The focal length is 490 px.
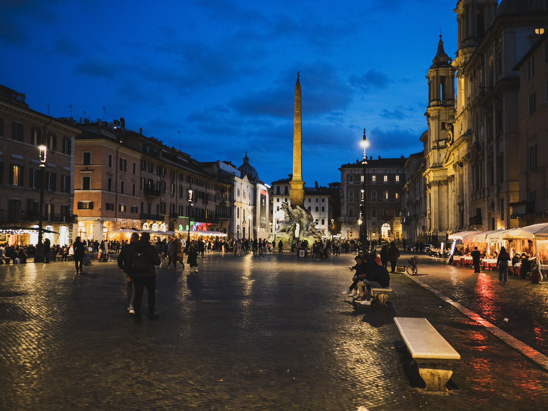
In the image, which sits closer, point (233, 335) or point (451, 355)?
point (451, 355)

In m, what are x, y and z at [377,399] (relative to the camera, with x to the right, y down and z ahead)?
(1.03, 1.94, 4.86)

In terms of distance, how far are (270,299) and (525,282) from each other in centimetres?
1166

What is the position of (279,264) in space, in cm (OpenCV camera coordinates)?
(33, 333, 2738)

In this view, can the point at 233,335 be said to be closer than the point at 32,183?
Yes

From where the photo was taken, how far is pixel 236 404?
4.63 metres

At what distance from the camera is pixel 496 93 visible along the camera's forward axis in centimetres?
3428

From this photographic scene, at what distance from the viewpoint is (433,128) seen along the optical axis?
67.7 metres

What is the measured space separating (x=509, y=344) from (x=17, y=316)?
28.5 ft

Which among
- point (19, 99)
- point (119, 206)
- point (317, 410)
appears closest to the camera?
point (317, 410)

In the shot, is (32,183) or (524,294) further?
(32,183)

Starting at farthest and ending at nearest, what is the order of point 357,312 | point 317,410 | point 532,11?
point 532,11 → point 357,312 → point 317,410

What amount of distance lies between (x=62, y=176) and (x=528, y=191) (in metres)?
35.0

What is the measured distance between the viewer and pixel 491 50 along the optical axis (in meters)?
36.4

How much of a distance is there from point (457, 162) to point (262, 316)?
42121mm

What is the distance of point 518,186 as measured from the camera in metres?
32.7

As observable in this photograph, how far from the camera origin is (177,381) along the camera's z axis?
534 centimetres

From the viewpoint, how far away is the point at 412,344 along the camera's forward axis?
5484 millimetres

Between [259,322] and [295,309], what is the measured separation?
1.71 metres

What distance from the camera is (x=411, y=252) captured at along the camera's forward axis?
5378cm

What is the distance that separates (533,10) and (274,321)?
1268 inches

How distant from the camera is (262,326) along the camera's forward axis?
8.56m

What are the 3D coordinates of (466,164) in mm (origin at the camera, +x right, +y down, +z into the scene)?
(17656, -3747, 44531)
